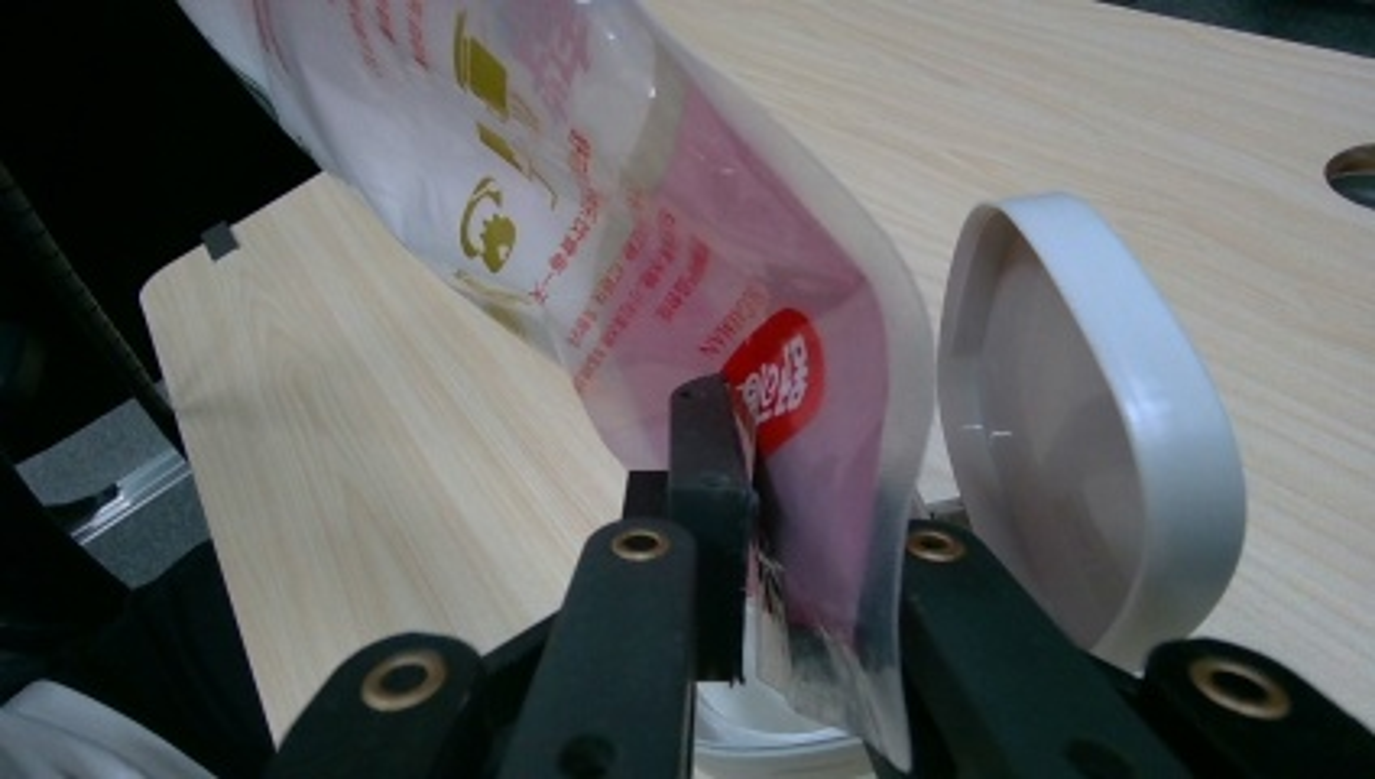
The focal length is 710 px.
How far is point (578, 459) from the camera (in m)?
0.324
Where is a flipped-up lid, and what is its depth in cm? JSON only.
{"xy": [1094, 462], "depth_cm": 10.6}
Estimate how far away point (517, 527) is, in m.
0.310
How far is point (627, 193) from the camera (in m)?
0.110
